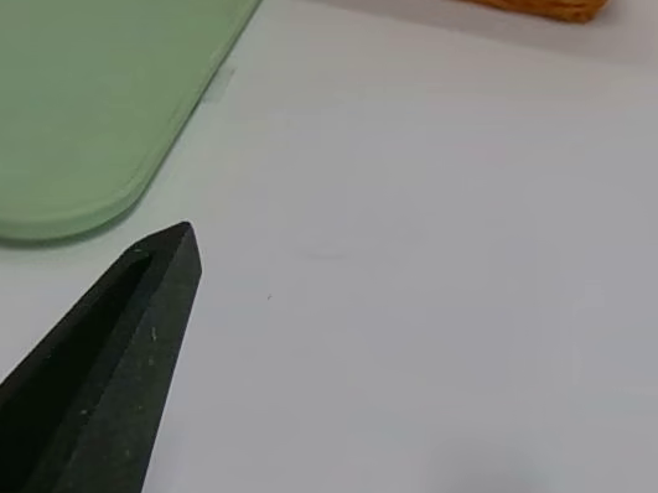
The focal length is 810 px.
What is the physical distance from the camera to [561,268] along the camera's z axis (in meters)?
0.28

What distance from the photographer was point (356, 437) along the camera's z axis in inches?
8.48

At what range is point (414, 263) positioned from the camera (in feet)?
0.90

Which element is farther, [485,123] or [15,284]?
[485,123]

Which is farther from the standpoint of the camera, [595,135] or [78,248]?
[595,135]

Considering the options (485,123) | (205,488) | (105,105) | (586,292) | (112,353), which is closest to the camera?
(112,353)

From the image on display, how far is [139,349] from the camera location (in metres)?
0.10

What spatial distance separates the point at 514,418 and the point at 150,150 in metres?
0.16

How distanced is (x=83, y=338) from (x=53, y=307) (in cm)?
14.7

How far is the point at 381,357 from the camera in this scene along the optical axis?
239mm

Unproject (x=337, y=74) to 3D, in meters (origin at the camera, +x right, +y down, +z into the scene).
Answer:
(0.005, -0.075, 0.364)

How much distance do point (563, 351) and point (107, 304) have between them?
17.4 cm

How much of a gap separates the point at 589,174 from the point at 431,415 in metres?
0.15

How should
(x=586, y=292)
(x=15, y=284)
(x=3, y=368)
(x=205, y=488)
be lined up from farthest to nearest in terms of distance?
(x=586, y=292), (x=15, y=284), (x=3, y=368), (x=205, y=488)

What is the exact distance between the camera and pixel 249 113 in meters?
0.33

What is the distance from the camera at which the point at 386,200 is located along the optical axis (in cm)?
29.8

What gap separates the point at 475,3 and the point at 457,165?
17.6 cm

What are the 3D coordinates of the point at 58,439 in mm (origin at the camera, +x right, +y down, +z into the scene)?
(-27, 20, 86)

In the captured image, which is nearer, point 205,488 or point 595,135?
point 205,488

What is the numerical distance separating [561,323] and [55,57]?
0.734 ft

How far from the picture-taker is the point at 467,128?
345 millimetres

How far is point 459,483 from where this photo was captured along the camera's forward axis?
0.677ft

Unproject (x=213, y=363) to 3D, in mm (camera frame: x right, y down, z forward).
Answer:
(-31, 33, 231)
